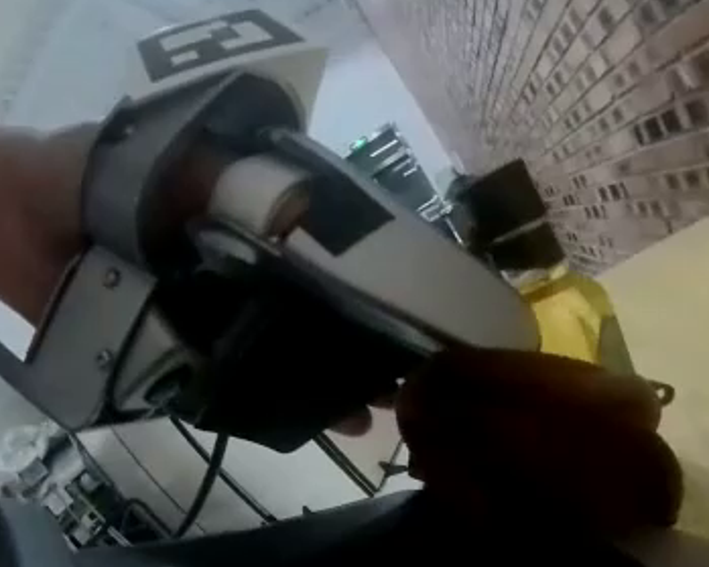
As far as I can tell, the point at (x=387, y=240) is 3.8 in from the camera.
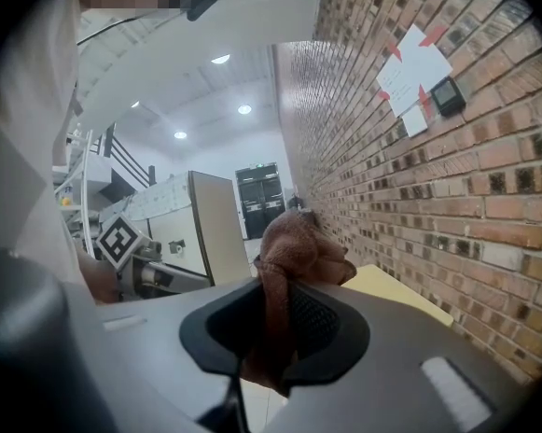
As far as I can tell, the point at (x=216, y=262) is 67.3 in from the camera.
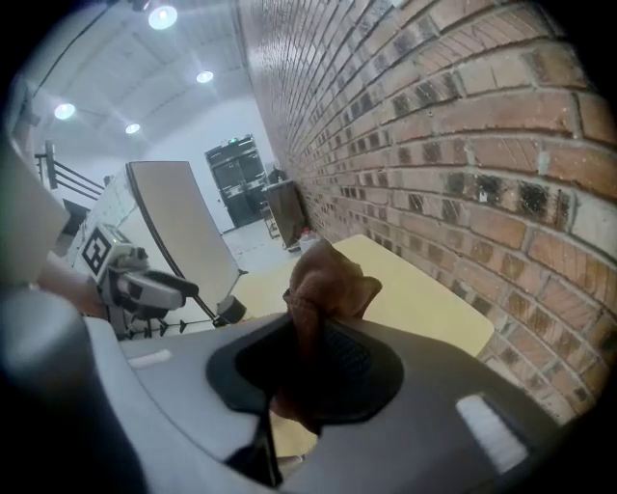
As far as I can tell, the point at (x=312, y=331) is 3.6 in from the camera.
